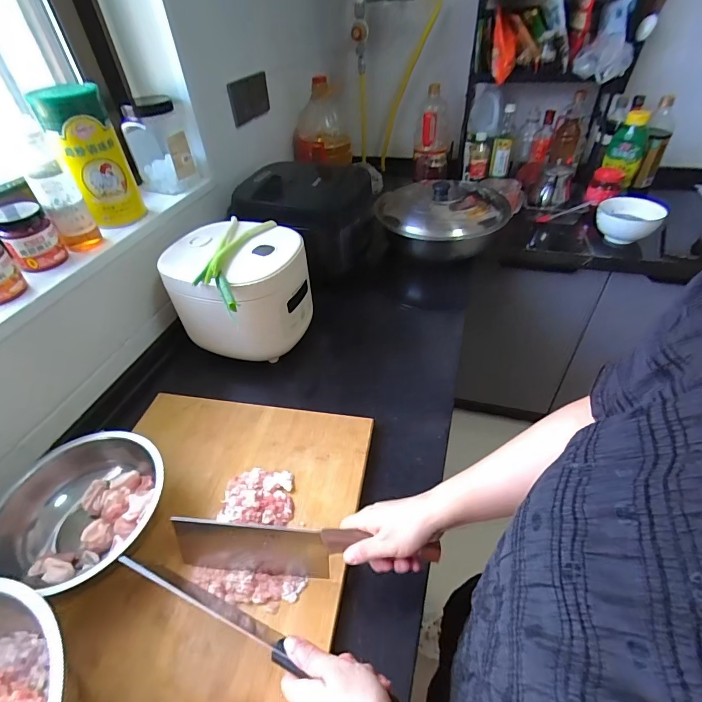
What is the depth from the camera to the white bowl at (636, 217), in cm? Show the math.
Edges: (595, 212), (668, 212)
True size parallel to the image plane: about 19.1 cm
Apparent size = 668 - 595 = 73 px
Focal length: about 390 px
Distance from the camera = focal length * true size / apparent size = 390 * 19.1 / 73 = 102.0 cm
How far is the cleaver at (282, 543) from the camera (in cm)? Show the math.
Edges: (170, 519), (370, 535)
True size parallel to the image plane: about 23.4 cm
Apparent size = sqrt((370 - 170)^2 + (535 - 519)^2) = 201 px
Distance from the camera = focal length * true size / apparent size = 390 * 23.4 / 201 = 45.4 cm
